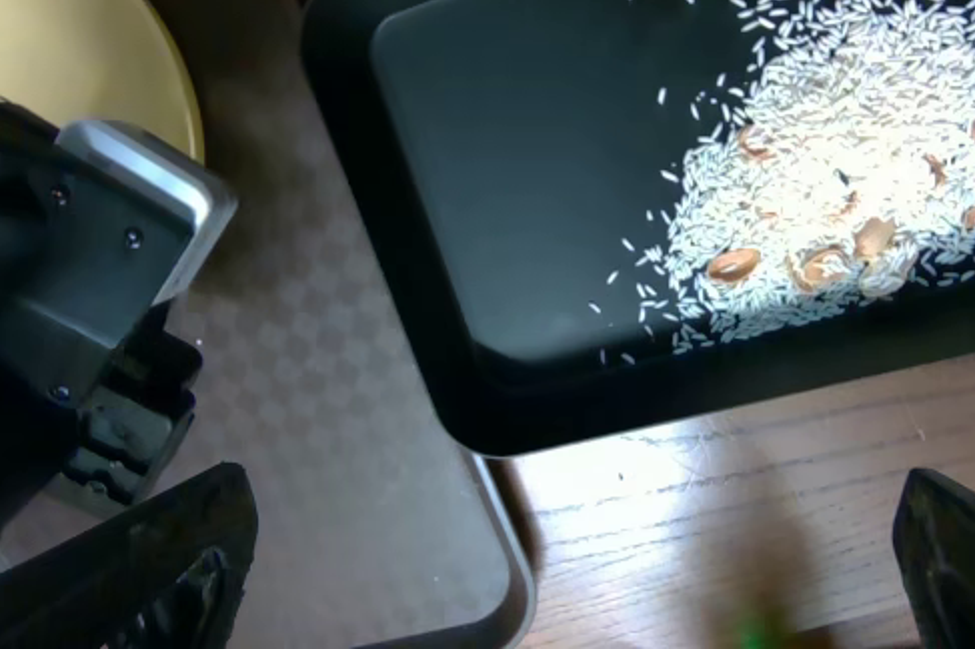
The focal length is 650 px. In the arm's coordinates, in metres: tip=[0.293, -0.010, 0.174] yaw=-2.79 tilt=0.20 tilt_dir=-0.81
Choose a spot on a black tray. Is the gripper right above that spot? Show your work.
Black tray: at (489, 65)
Going straight down, the gripper lands at: (604, 262)
Offset right in the picture ≈ -0.046 m
Offset up in the picture ≈ 0.079 m
Picture right, in the arm's axes = (cos(yaw), sin(yaw)) = (cos(-2.79), sin(-2.79)) = (-0.939, -0.344)
Picture up, in the arm's axes = (-sin(yaw), cos(yaw)) = (0.344, -0.939)
Move = offset right * picture right + offset up * picture up = -0.046 * (-0.939, -0.344) + 0.079 * (0.344, -0.939) = (0.070, -0.058) m
Target = tip + move = (0.293, -0.010) + (0.070, -0.058) = (0.363, -0.068) m
Distance to move = sqrt(0.070^2 + (-0.058)^2) = 0.091 m
Lined up (within 0.02 m)? 0.091 >= 0.02, so no
